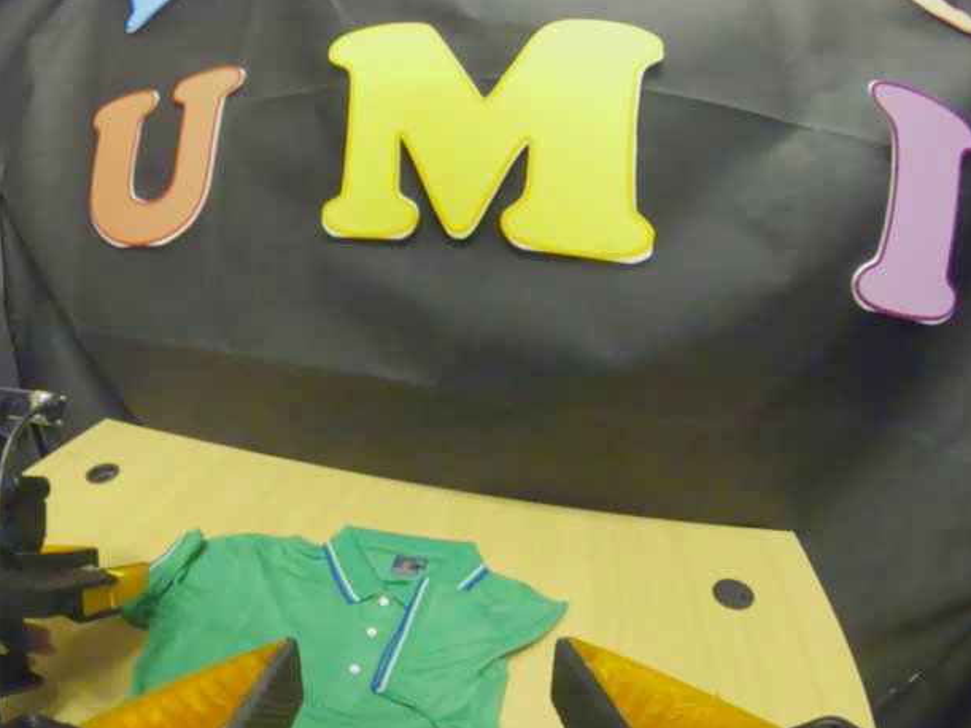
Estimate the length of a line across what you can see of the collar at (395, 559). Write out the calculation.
Physical size ~ 15.9 cm
Edge pixels: (330, 566), (478, 551)
Size in pixels = sqrt((478 - 330)**2 + (566 - 551)**2) = 149 px
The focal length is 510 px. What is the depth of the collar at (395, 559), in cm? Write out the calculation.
Depth = focal length * physical size / size in pixels = 510 * 15.9 / 149 = 54.4 cm
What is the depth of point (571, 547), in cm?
55.9
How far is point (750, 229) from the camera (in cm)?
37.9
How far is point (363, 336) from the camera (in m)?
0.556
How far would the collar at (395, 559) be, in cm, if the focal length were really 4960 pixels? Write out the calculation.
Depth = focal length * physical size / size in pixels = 4960 * 15.9 / 149 = 529.3 cm
